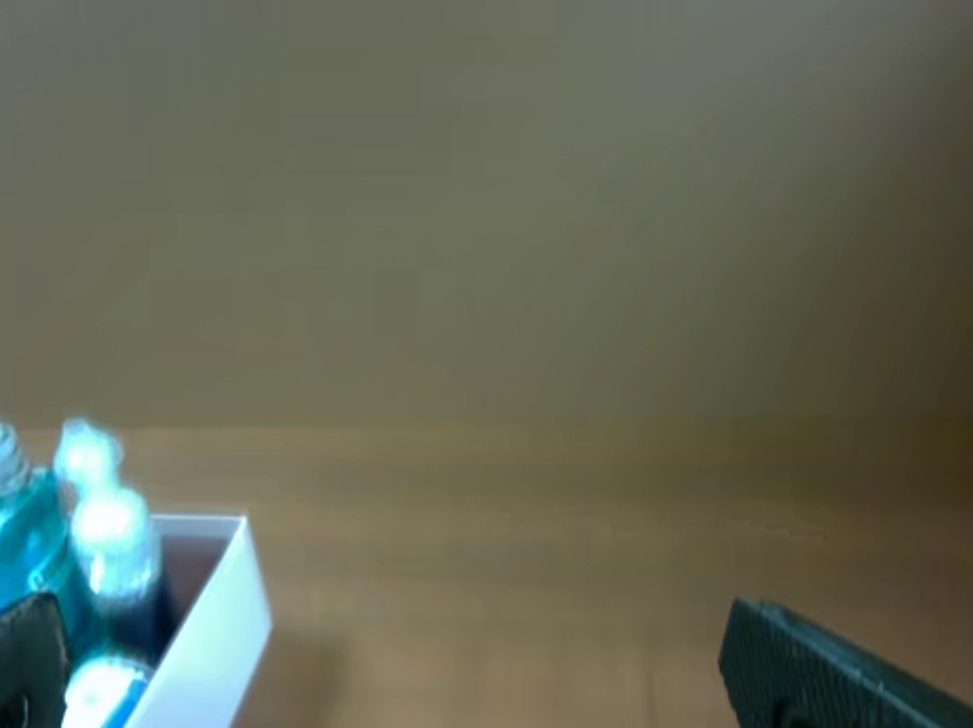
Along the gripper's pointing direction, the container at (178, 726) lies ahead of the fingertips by 6.3 inches.
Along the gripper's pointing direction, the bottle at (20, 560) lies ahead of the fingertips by 9.1 inches.
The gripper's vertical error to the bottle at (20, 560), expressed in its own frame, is 7.1 inches down.
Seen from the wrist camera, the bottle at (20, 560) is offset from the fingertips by 8.8 inches left.
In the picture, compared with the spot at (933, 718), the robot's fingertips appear higher.
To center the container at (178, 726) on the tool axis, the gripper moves 4.6 inches left and 8.9 inches down.
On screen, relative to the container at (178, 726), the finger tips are higher.
